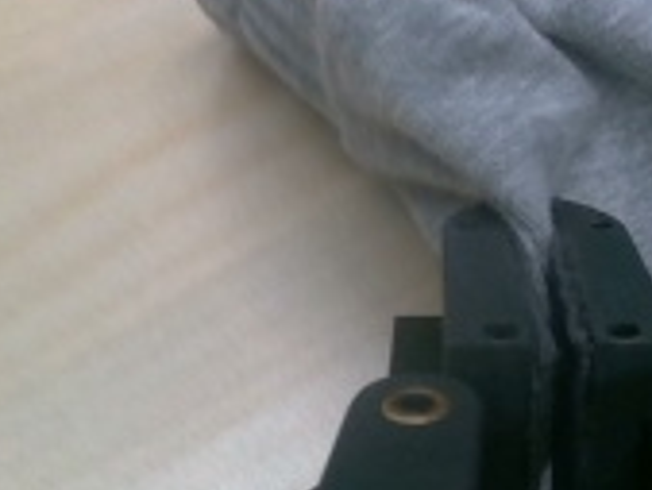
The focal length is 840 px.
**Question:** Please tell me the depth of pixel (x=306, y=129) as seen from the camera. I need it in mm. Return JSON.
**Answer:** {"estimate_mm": 149}

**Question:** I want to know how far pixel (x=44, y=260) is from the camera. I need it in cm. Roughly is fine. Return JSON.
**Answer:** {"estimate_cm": 14}

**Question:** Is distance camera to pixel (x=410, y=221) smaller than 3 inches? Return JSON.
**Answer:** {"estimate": false}

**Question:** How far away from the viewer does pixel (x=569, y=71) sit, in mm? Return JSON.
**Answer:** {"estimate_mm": 104}

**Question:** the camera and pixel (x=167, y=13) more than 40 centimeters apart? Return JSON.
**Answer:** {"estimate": false}

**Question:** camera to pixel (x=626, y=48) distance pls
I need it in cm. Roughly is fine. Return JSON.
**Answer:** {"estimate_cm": 11}

